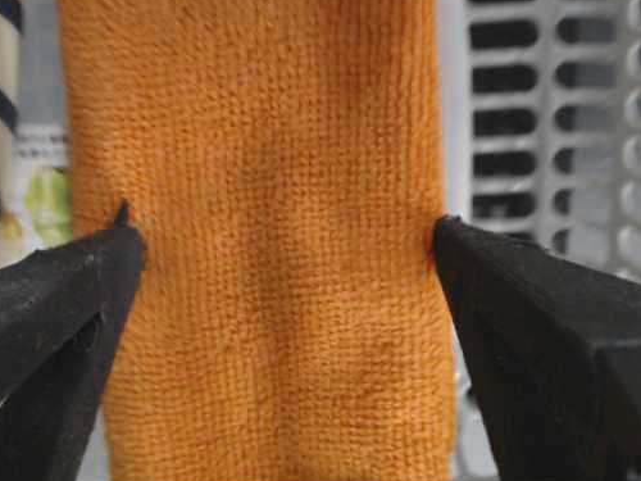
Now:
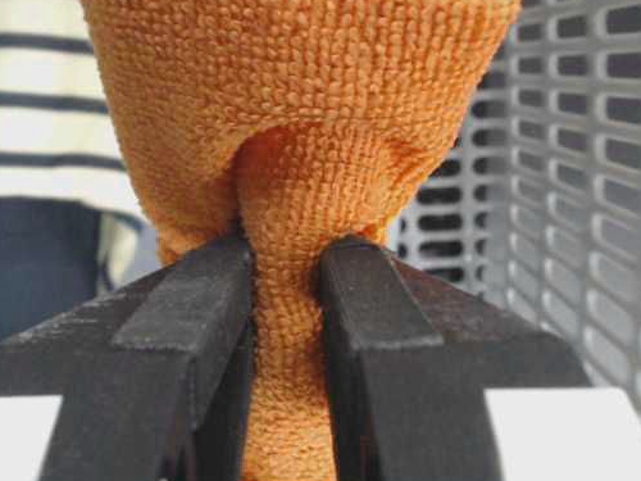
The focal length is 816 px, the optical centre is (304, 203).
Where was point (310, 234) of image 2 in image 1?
moved
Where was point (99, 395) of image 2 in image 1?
on the gripper
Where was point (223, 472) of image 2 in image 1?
on the gripper
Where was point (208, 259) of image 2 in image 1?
on the gripper
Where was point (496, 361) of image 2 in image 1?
on the gripper
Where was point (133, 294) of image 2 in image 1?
on the gripper
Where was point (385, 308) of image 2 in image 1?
on the gripper
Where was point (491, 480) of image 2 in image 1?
on the gripper
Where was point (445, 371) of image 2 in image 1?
on the gripper
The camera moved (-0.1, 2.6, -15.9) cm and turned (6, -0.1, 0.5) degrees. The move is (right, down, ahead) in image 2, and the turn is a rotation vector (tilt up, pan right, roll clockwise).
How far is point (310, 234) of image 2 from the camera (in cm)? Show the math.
Same point in image 1: it moved, so can't triangulate
Depth ≈ 12.5 cm
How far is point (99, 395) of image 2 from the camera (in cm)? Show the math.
Same point in image 1: it moves with the camera, so can't triangulate
Depth ≈ 8.3 cm
